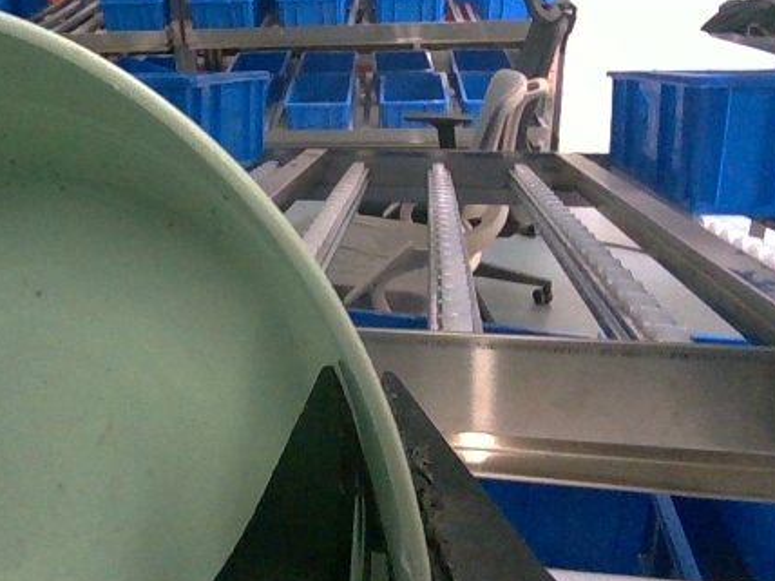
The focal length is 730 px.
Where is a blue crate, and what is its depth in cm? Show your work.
Location: (759, 143)
Edge pixels: (734, 73), (734, 214)
Span in the image = 214 - 73 = 141 px
Real span: about 17.6 cm
Distance from the camera = focal length * real span / span in the image = 730 * 17.6 / 141 = 91.1 cm
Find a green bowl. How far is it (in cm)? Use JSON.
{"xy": [19, 337], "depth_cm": 11.9}
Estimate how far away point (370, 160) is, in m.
1.37
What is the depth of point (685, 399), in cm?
48.0
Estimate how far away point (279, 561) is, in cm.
6.6
